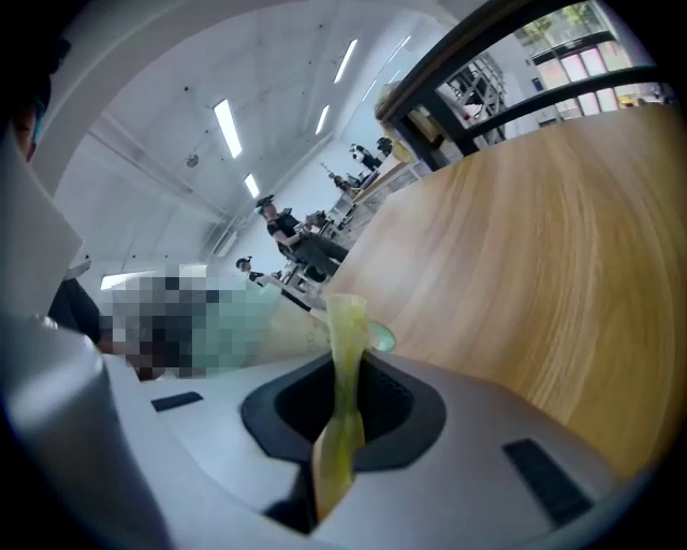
[INFO] the spot at <418, 270> distance from viewpoint: 25.4 centimetres
[INFO] farther item, the spot at <222, 142> vs the spot at <338, 317>: the spot at <222, 142>
[INFO] the spot at <411, 320> camera distance: 20.6 centimetres
[INFO] camera-to-spot at <345, 162> distance: 468.9 centimetres
[INFO] the spot at <383, 178> depth estimate: 108.8 centimetres
[INFO] the spot at <453, 366> depth from viewpoint: 12.8 centimetres
